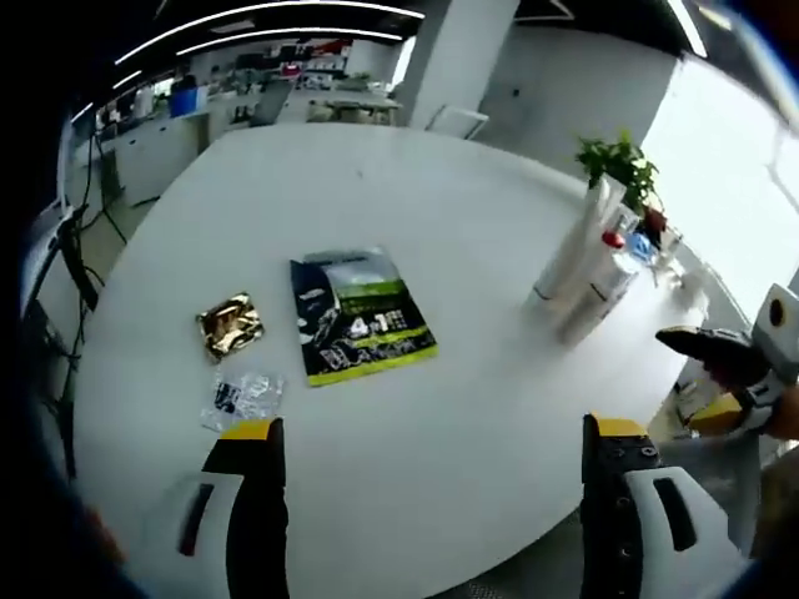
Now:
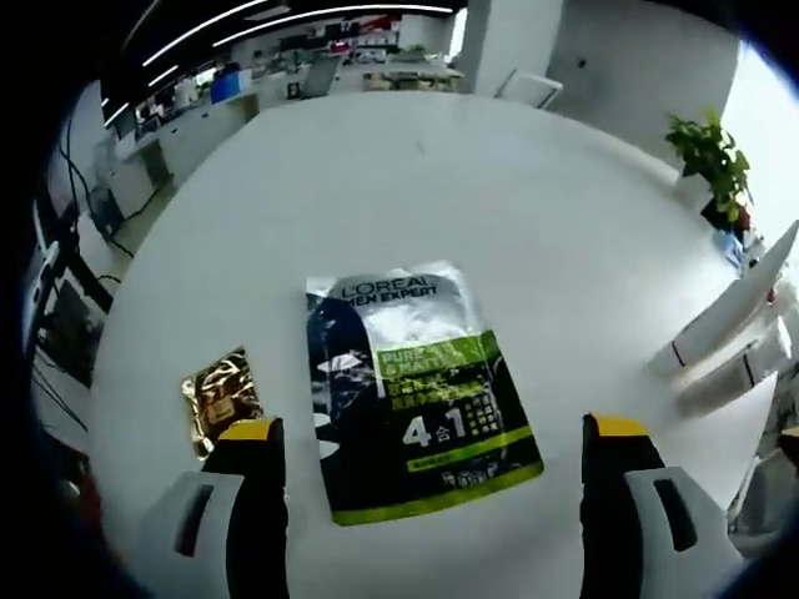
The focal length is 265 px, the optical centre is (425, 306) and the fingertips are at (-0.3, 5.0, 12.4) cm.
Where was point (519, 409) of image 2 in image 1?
[420, 318]
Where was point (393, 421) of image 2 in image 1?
[346, 322]
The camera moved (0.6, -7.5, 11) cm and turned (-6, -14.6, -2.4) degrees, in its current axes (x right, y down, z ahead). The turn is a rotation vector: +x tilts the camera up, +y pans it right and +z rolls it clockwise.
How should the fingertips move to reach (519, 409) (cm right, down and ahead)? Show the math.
In image 1: (420, 318)
Lens distortion: too large to triangulate
Estimated depth ≈ 14.0 cm
Right of the camera ≈ 5.6 cm
Down from the camera ≈ 6.1 cm
From the fingertips = (right, down, depth) - fingertips = (5.6, 6.1, 14.0) - (-0.3, 5.0, 12.4) = (5.9, 1.1, 1.6) cm
Between the fingers? no
